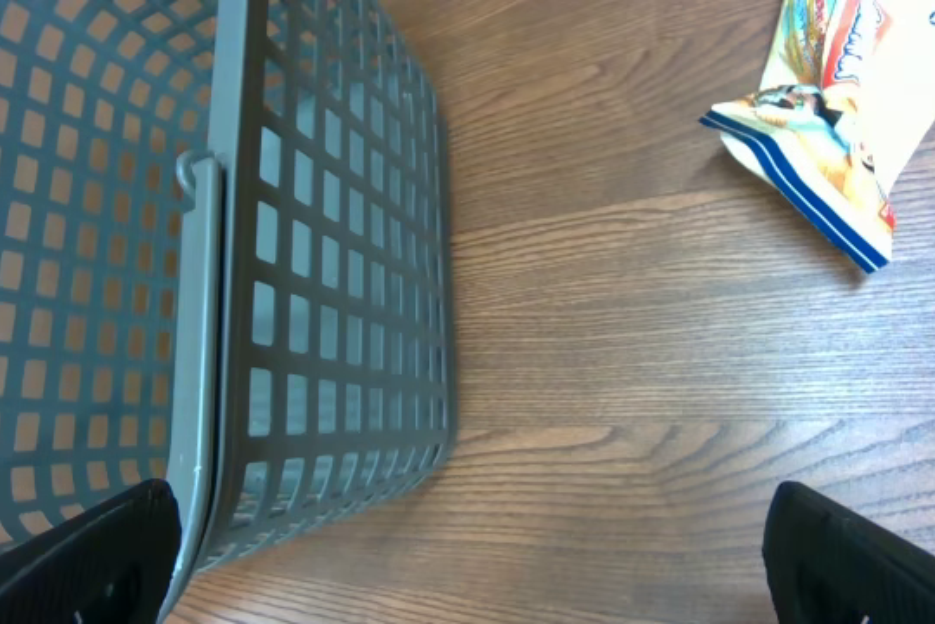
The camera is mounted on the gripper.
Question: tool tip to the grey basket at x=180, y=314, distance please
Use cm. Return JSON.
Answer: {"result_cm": 14.0}

